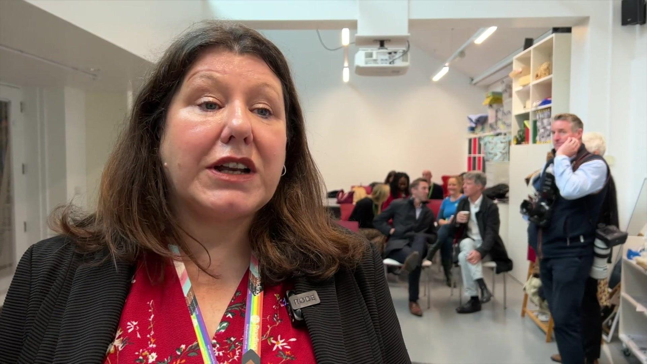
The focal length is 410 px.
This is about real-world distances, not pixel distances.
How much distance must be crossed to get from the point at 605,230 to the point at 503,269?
1638mm

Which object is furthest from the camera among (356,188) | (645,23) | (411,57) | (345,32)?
(411,57)

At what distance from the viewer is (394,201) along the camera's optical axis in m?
4.52

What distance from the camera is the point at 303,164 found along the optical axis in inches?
43.4

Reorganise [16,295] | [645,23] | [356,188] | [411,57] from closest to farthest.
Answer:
[16,295] → [645,23] → [356,188] → [411,57]

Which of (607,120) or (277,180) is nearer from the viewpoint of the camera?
(277,180)

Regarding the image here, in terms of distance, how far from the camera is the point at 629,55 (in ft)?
11.1

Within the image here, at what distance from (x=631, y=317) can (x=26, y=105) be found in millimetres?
4994

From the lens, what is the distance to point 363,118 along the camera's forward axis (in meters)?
8.94

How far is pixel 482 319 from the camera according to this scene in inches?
150

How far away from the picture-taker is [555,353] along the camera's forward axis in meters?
3.08

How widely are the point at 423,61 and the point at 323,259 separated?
8665 mm

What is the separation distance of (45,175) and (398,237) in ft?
11.0

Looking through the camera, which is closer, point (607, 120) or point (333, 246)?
point (333, 246)

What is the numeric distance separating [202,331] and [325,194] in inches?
19.9

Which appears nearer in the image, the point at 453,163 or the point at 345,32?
the point at 345,32

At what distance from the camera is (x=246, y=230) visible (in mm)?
983

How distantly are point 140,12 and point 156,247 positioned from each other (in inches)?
101

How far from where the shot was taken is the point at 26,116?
3.54 metres

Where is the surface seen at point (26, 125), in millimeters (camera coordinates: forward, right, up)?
(3557, -2571, 488)

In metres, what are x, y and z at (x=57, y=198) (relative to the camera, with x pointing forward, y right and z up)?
(3.68, -2.37, -0.14)

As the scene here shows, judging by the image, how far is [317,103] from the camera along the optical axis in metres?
8.95

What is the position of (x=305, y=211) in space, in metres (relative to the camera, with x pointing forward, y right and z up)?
(1.06, -0.05, -0.08)
